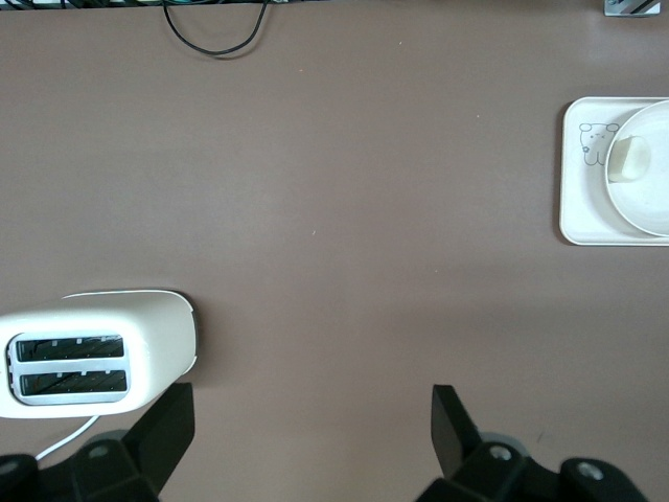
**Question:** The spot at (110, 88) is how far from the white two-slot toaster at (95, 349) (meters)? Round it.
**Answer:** Around 0.39 meters

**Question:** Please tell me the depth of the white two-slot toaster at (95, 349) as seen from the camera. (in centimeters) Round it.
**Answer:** Around 51 centimeters

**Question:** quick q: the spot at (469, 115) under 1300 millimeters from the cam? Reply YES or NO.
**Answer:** YES

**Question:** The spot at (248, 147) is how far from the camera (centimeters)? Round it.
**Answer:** Around 61 centimeters

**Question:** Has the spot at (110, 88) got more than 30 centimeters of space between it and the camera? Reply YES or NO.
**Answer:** YES

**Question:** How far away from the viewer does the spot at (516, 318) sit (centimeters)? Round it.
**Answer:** Around 63 centimeters

